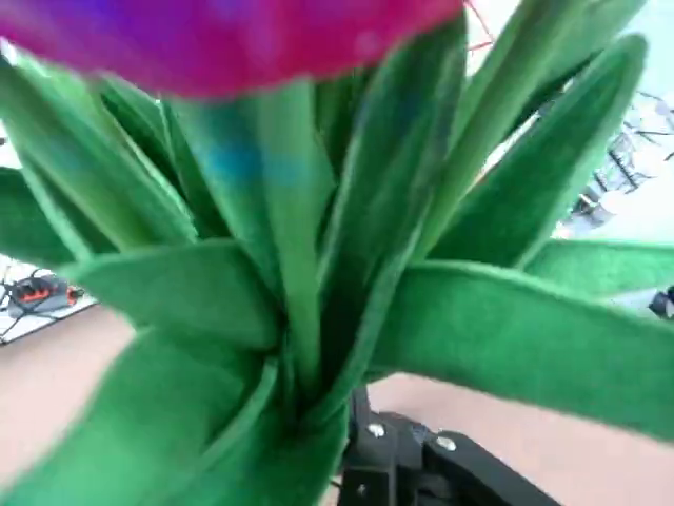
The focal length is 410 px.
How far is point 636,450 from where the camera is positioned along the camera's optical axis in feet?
2.11

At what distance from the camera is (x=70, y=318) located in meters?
0.68

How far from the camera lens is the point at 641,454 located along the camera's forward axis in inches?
25.22

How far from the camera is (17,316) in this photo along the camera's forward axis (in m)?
0.68

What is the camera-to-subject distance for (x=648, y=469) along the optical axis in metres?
0.63

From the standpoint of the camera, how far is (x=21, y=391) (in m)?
0.64

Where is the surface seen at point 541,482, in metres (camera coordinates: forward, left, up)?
(0.622, -0.311, -0.347)

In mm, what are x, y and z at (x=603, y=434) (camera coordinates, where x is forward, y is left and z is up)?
(648, -423, -285)

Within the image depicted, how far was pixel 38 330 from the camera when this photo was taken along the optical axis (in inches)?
26.56

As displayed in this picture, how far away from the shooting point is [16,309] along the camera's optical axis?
682 mm

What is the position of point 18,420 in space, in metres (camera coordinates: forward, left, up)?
(0.629, 0.501, -0.253)

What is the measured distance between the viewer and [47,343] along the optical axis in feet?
2.19

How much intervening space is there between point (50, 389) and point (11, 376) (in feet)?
0.22
